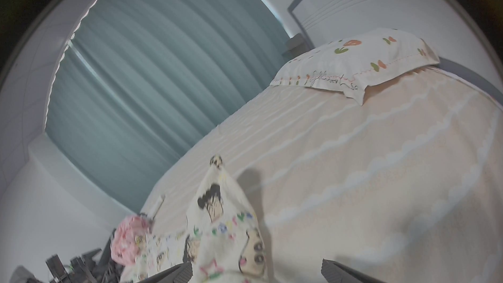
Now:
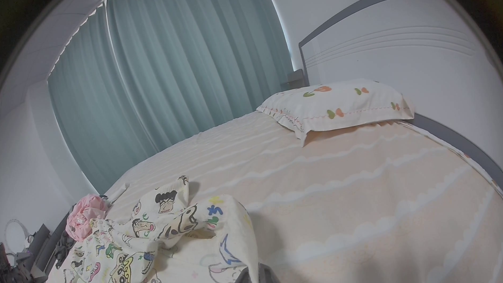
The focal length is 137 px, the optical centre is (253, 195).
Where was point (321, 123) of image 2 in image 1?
[371, 77]
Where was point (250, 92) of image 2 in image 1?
[254, 72]
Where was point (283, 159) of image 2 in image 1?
[351, 121]
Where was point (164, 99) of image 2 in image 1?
[169, 105]
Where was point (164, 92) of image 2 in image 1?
[167, 99]
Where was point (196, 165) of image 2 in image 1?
[239, 153]
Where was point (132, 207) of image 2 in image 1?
[180, 217]
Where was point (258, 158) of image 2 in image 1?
[318, 125]
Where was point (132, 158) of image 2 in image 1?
[157, 172]
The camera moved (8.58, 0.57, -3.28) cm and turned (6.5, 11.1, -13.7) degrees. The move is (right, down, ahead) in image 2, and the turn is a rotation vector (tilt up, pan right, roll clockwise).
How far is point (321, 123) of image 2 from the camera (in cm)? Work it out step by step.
In image 1: (371, 77)
Lens distortion: too large to triangulate
Estimated depth ≈ 25.3 cm
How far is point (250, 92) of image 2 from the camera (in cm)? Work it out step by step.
In image 1: (254, 72)
Lens distortion: too large to triangulate
Estimated depth ≈ 115.8 cm
